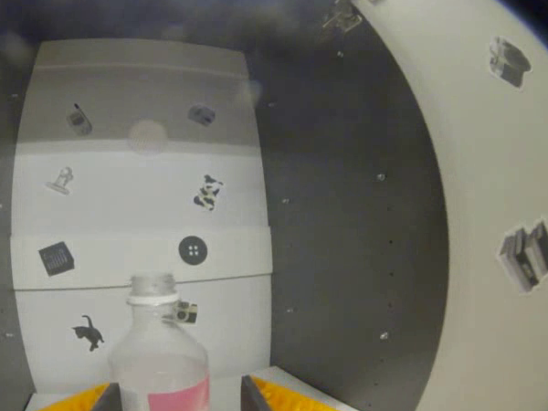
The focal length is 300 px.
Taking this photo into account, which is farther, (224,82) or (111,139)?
(224,82)

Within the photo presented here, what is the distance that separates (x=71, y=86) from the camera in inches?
14.00

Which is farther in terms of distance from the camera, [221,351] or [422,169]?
[221,351]

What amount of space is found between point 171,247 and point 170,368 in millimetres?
267

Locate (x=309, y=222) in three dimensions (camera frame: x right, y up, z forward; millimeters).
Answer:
(47, -24, 384)

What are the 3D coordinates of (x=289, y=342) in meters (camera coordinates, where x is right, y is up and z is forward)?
(0.036, -0.223, 0.390)

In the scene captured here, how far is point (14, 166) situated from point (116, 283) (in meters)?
0.246

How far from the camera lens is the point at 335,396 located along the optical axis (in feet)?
0.946

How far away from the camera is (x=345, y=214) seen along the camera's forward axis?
1.077 ft

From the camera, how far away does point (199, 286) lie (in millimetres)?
382

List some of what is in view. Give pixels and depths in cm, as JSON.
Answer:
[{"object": "bottle", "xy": [164, 389], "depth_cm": 11.8}, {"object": "cabinet", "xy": [355, 269], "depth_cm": 30.8}]

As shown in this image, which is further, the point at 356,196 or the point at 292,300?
the point at 292,300

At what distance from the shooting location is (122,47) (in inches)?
16.42

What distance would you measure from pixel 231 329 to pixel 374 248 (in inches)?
9.89

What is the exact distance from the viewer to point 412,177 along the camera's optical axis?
25.0cm

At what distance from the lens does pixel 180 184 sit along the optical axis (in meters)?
0.407

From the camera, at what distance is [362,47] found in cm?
28.0

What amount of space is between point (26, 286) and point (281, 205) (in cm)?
38.6
